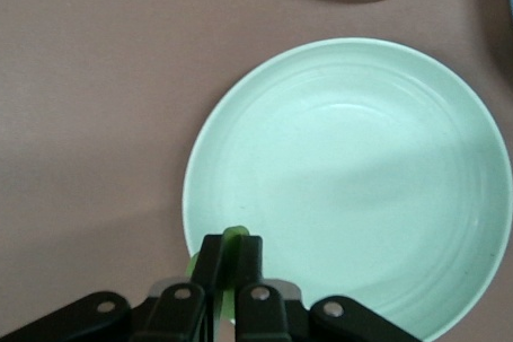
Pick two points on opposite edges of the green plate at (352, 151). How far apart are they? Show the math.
Real size ≈ 19.4 cm
Edges: (204, 125), (510, 227)
Apparent size = √((510 − 204)² + (227 − 125)²) = 323 px
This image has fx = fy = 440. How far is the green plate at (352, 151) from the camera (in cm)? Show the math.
Depth = focal length × real size ÷ apparent size = 440 × 19.4 ÷ 323 = 26.4 cm
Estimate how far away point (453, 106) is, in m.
0.269
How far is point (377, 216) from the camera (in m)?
0.283
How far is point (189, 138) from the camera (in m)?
0.277
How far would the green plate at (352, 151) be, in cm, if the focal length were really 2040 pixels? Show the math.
Depth = focal length × real size ÷ apparent size = 2040 × 19.4 ÷ 323 = 122.5 cm
